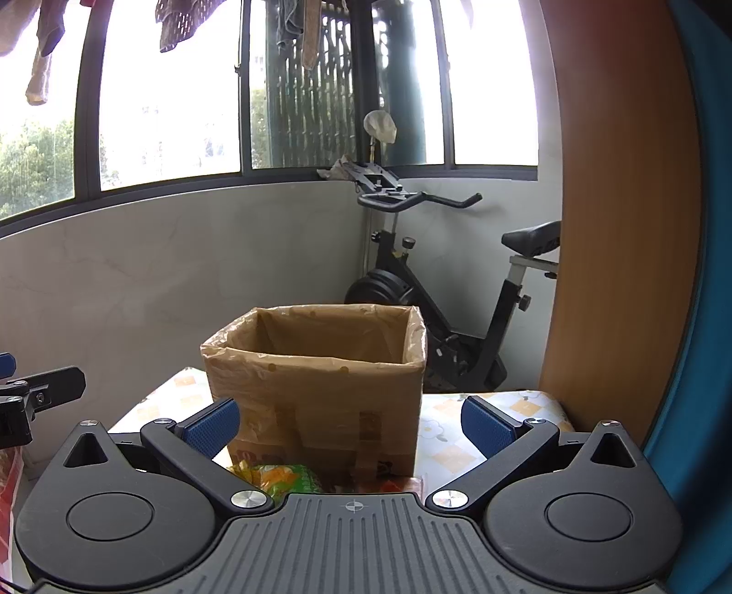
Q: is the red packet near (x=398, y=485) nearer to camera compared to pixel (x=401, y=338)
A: yes
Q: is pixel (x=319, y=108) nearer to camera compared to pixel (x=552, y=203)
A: no
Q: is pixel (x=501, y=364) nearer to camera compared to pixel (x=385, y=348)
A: no
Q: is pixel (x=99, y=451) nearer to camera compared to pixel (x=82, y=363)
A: yes
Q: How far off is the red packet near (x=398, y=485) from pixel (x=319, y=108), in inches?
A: ~74.7 inches
